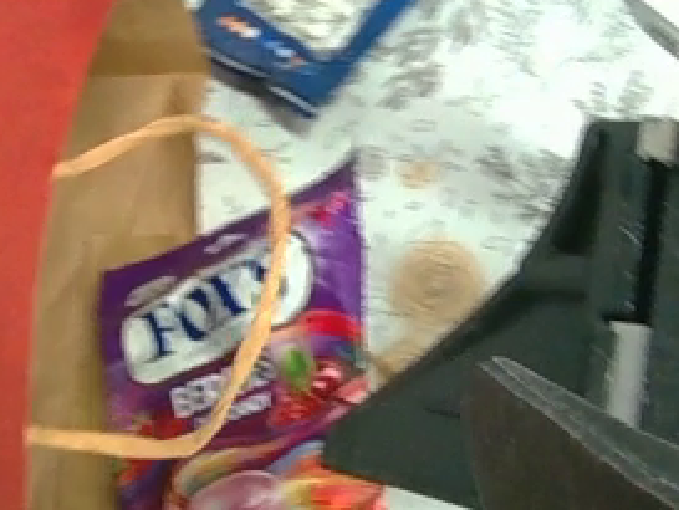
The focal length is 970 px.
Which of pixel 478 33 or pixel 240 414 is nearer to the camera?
pixel 240 414

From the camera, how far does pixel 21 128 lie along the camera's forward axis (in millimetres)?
278

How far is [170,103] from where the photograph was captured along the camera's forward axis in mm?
432

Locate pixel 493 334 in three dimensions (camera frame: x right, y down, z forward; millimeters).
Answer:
(39, 21, 260)

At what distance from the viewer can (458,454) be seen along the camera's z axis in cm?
26.1

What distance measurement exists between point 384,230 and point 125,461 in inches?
5.87

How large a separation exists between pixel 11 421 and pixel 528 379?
0.16 metres

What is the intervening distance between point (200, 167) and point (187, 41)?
0.06m

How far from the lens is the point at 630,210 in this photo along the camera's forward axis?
234 mm

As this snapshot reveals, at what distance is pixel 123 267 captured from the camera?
1.197ft

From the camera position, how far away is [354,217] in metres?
0.31

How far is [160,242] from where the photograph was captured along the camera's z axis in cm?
40.3

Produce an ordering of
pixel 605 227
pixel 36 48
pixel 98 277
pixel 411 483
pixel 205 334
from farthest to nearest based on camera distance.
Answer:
pixel 98 277
pixel 205 334
pixel 36 48
pixel 411 483
pixel 605 227

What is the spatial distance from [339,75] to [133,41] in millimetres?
91

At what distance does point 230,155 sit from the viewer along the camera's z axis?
1.423 feet

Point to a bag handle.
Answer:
(279, 242)

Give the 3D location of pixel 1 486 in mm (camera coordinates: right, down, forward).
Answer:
(-89, 61, 245)

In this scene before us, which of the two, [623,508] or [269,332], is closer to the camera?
[623,508]
